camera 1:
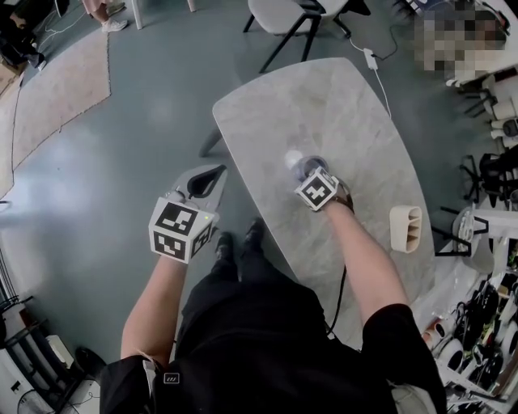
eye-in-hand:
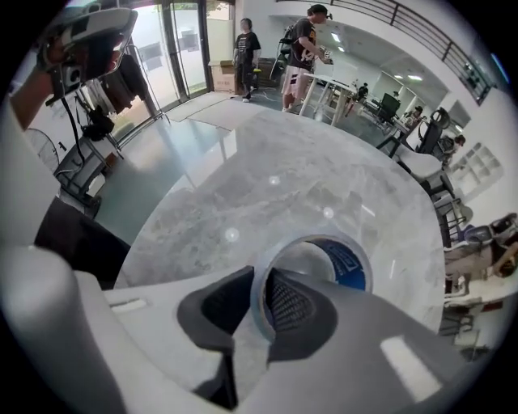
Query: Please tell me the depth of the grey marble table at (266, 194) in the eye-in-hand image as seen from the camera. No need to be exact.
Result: 7 in
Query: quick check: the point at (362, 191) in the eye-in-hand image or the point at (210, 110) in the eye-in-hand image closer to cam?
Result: the point at (362, 191) in the eye-in-hand image
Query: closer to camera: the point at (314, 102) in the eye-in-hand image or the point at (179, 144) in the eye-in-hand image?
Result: the point at (314, 102) in the eye-in-hand image
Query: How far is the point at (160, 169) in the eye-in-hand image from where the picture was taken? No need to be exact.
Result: 48 in
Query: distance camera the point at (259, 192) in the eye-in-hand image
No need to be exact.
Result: 7 in
